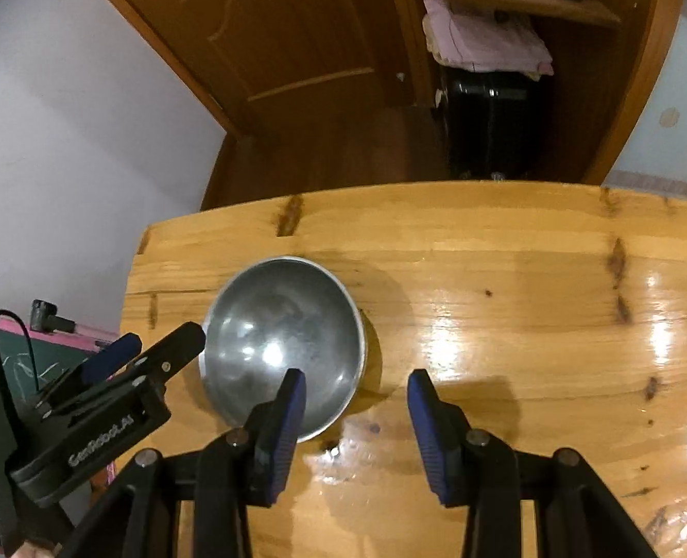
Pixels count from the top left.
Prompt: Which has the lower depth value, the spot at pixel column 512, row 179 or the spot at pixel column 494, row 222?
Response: spot at pixel column 494, row 222

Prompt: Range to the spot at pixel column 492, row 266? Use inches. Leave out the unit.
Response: 8.1

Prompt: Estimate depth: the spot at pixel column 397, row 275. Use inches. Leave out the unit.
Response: 8.9

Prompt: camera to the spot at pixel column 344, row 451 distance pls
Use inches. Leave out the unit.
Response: 7.7

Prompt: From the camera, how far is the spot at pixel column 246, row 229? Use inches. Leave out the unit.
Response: 11.2

